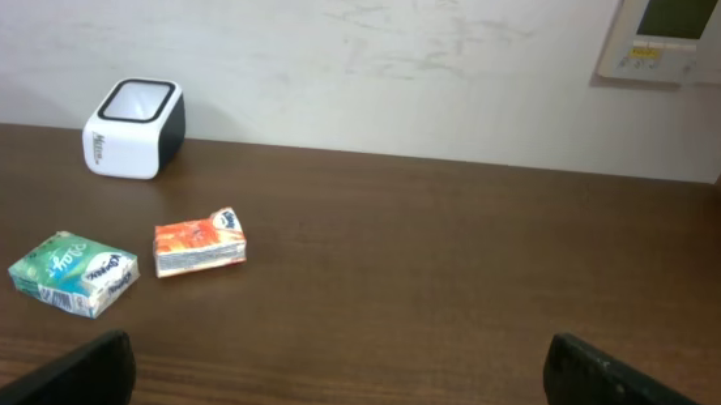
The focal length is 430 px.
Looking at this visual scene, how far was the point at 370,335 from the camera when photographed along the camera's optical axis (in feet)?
1.065

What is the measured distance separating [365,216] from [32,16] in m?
0.512

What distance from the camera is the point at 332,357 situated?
30.3 centimetres

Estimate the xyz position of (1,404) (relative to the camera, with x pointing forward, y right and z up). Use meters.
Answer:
(0.059, -0.052, -0.030)

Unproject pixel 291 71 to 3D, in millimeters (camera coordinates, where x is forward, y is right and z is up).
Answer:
(577, -95, 181)

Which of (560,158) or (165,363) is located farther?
(560,158)

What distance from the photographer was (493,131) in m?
0.626

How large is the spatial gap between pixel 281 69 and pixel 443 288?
371 millimetres

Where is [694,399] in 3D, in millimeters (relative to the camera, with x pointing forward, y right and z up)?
(310, 234, -138)

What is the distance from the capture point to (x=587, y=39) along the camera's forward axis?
563 millimetres

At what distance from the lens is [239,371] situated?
283mm

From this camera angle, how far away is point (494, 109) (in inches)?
23.96

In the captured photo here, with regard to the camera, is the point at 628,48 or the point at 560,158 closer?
the point at 628,48

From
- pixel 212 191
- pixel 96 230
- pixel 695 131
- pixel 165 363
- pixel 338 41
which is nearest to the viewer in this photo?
pixel 165 363

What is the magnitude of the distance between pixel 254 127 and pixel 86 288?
364 millimetres

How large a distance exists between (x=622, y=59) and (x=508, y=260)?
0.343 meters

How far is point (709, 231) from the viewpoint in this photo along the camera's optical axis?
1.740 ft

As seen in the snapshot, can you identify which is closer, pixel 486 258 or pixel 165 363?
pixel 165 363

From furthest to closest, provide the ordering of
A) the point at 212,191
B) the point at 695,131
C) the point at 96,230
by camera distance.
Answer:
the point at 695,131
the point at 212,191
the point at 96,230

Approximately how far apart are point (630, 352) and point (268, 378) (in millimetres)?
279

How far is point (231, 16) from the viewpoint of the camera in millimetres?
539

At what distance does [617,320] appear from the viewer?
1.221 ft

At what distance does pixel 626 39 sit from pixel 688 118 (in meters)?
0.164
